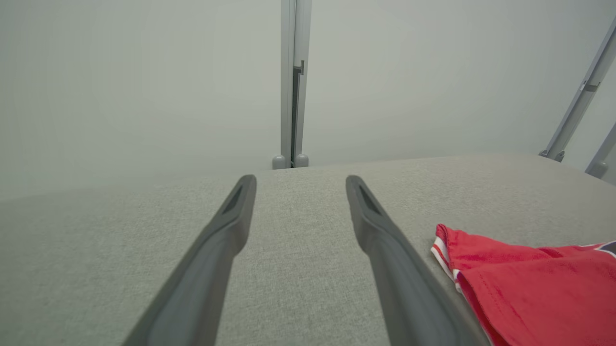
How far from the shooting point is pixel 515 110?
2.665 feet

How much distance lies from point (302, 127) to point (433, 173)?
382 mm

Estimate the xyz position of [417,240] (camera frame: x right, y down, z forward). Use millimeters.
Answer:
(117, 79, 247)

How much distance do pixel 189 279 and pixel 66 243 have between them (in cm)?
28.5

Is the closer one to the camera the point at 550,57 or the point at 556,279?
the point at 556,279

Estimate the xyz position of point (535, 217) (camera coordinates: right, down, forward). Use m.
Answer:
(0.295, 0.067, 0.289)

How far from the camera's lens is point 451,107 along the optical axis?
2.462 feet

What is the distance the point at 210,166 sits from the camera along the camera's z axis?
0.666m

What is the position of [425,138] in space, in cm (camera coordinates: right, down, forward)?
(40.1, -9.5, 78.9)

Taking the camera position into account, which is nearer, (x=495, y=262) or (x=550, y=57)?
(x=495, y=262)

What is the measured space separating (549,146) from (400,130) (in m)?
0.694

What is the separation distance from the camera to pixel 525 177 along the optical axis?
397 millimetres

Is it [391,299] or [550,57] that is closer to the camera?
[391,299]

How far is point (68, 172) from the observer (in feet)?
1.904

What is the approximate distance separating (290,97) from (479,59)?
0.584 meters

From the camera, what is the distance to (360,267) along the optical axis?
0.703 ft

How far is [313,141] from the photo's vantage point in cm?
70.5

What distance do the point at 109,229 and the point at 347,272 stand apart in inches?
10.18

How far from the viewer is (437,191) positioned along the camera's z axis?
0.336 metres

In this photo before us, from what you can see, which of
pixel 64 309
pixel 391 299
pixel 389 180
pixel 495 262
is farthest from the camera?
pixel 389 180

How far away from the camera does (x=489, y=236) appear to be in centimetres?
25.5

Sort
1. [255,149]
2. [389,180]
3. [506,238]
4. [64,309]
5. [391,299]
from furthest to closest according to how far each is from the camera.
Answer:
1. [255,149]
2. [389,180]
3. [506,238]
4. [64,309]
5. [391,299]

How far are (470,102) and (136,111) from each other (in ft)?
3.200
